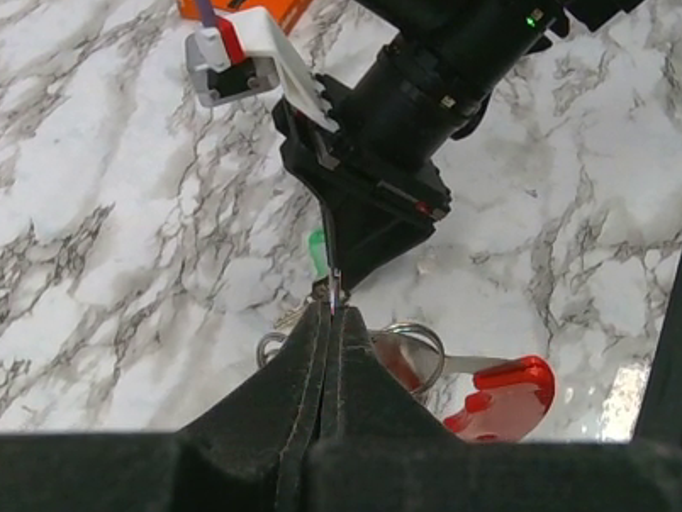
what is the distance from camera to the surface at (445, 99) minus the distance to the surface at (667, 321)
-10.4 centimeters
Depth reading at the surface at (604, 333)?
41.8 centimeters
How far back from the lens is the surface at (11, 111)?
53.2 centimeters
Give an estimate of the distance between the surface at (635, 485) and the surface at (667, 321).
43.9 centimeters
